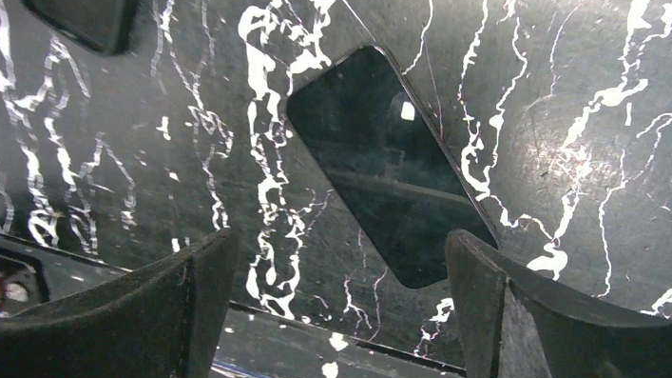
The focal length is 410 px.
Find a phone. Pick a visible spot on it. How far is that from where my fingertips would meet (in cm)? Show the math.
Where the fingertips would meet: at (340, 238), depth ≈ 14.9 cm
Phone: at (354, 112), depth ≈ 24.0 cm
Forward = object depth - fingertip depth = 24.0 - 14.9 = 9.1 cm
Right of the fingertips ≈ 0.3 cm
Down from the fingertips ≈ -6.2 cm
Straight-line distance = √(forward² + right² + down²) = √(9.1² + 0.3² + (-6.2)²) = 11.0 cm
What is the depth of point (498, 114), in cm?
22.2
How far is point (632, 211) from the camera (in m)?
0.222
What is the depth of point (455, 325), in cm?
27.8
